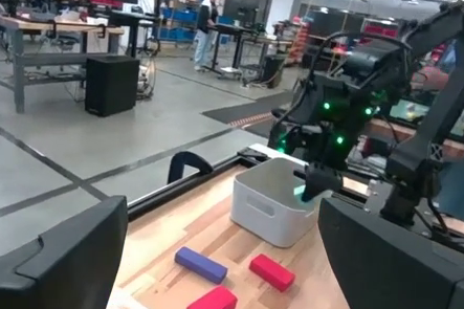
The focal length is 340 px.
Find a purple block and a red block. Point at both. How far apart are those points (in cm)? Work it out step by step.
Purple block: at (189, 258), depth ~ 48.9 cm
Red block: at (265, 267), depth ~ 49.7 cm
Gap across the image ~ 11.3 cm
Depth gap = 49.7 - 48.9 = 0.8 cm
Distance = sqrt(gap across the image**2 + depth gap**2) = sqrt(11.3**2 + 0.8**2) = 11.3 cm
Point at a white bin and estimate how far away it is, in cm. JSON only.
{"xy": [270, 210], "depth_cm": 56.0}
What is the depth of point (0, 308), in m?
0.046
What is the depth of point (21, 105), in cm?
327.0
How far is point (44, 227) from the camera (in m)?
1.850
